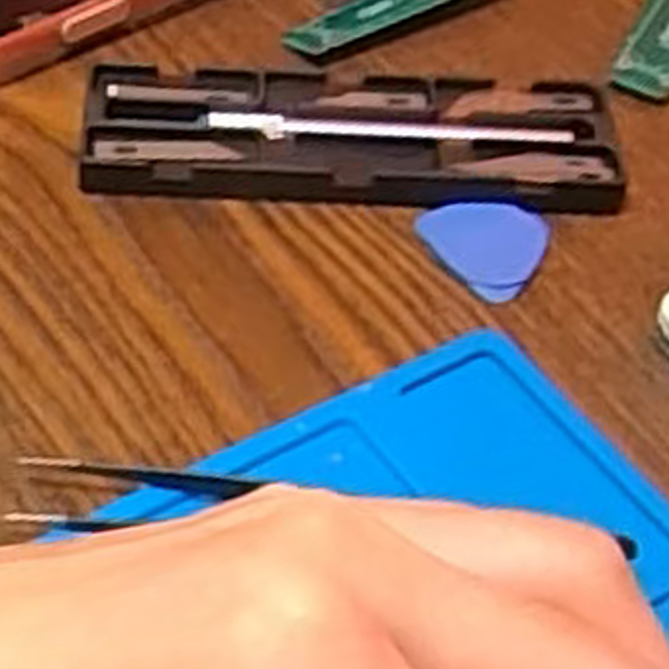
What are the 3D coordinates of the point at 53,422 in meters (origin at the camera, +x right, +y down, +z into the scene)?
(-0.057, 0.018, 0.294)

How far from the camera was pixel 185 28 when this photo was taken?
0.39 meters

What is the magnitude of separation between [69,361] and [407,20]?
0.14 meters

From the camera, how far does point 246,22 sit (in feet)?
1.28

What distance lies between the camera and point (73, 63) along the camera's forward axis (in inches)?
14.50

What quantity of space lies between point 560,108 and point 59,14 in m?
0.13

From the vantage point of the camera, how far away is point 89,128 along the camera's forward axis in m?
0.34

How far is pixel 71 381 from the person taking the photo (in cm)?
30.2

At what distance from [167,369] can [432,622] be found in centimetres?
12.8

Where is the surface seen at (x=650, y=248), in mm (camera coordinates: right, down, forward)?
(73, -20, 349)

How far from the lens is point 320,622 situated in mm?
179

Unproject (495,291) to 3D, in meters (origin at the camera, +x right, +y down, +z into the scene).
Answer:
(0.035, -0.010, 0.331)

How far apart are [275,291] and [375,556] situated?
0.14 meters

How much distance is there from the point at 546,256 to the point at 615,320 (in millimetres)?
22

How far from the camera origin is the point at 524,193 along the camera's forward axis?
13.69 inches

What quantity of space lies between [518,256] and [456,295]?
20 mm

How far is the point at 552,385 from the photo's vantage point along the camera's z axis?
0.32m

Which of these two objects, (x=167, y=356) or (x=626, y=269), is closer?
(x=167, y=356)

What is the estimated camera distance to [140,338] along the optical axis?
31.1 centimetres
